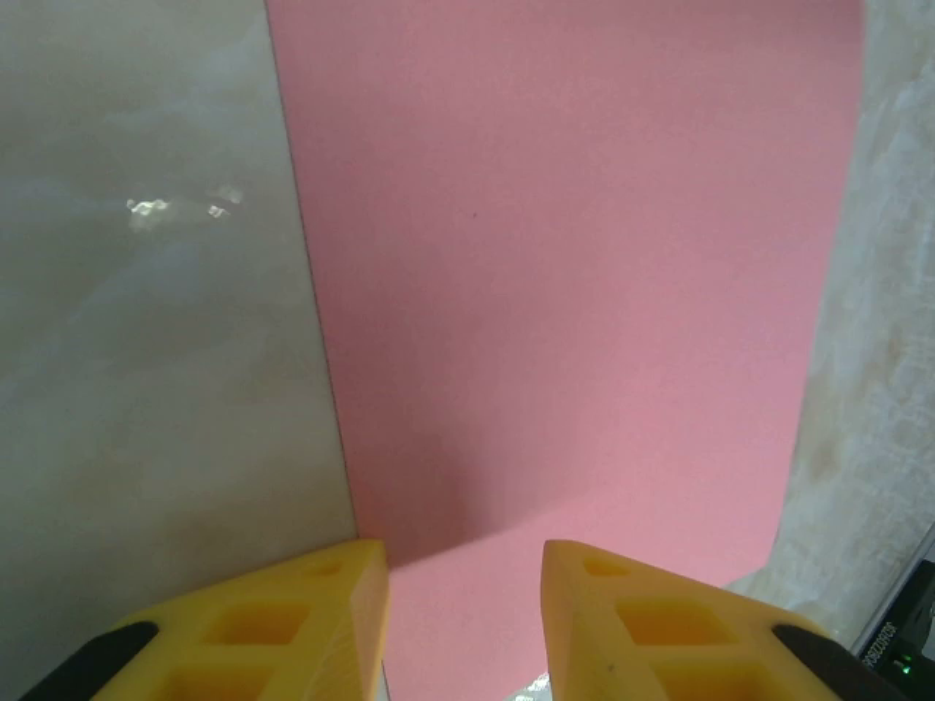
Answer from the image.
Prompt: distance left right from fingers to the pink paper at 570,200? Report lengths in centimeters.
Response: 1.9 to the right

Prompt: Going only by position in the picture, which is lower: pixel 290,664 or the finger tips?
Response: pixel 290,664

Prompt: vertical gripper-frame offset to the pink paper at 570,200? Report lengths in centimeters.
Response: 5.2 up

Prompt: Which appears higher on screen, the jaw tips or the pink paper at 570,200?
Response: the pink paper at 570,200

